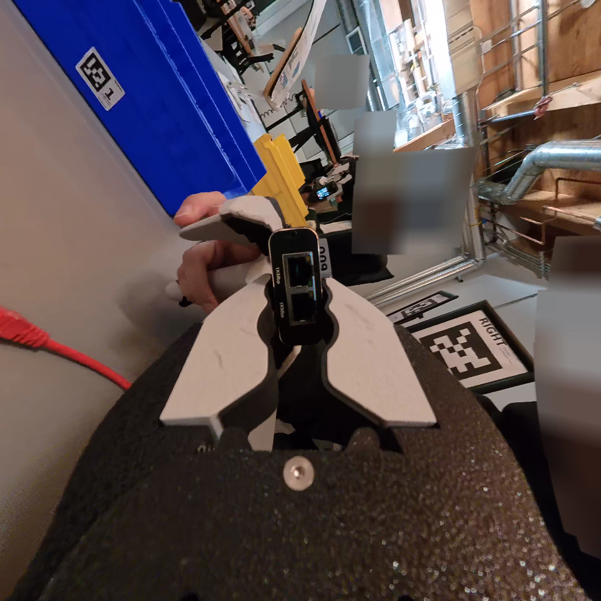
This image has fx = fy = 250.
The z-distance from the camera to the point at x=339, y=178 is 1.06 meters.
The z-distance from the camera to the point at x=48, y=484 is 0.13 meters.
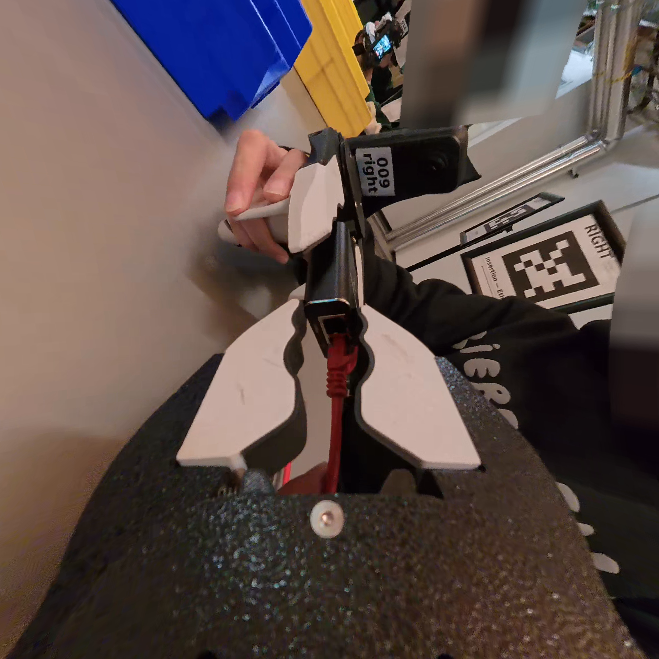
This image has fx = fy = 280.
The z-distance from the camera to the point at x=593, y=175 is 3.05 meters.
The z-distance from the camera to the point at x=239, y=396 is 0.08 meters.
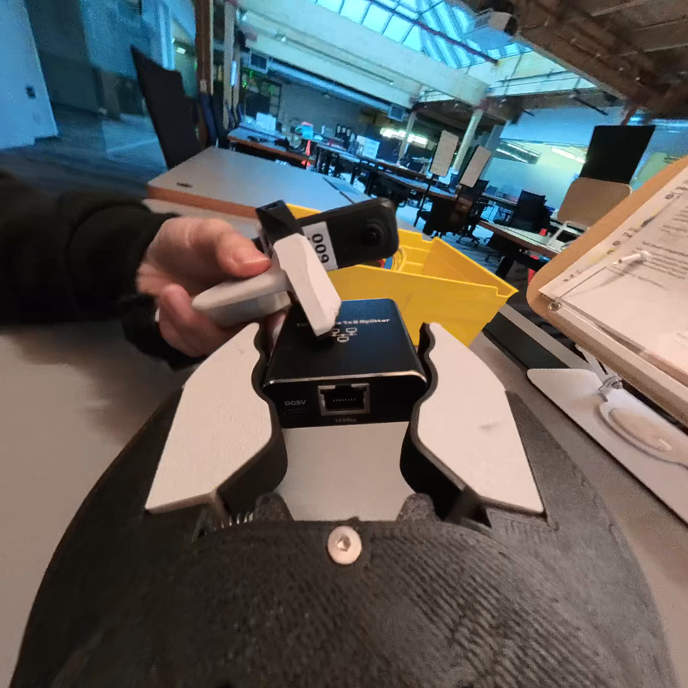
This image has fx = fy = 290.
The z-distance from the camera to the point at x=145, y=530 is 0.06 meters.
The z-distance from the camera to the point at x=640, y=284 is 0.29 meters.
